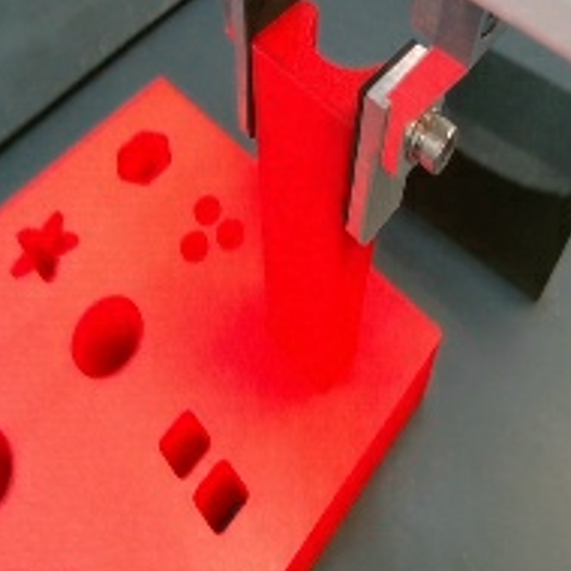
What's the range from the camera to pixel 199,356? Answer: About 0.227 metres.
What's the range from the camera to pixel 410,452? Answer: About 0.249 metres.
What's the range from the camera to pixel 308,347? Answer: About 0.202 metres.
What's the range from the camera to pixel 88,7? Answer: About 0.397 metres.
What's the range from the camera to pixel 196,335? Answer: About 0.232 metres.
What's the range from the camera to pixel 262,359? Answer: About 0.224 metres.
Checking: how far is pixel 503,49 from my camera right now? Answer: Its depth is about 0.381 metres.
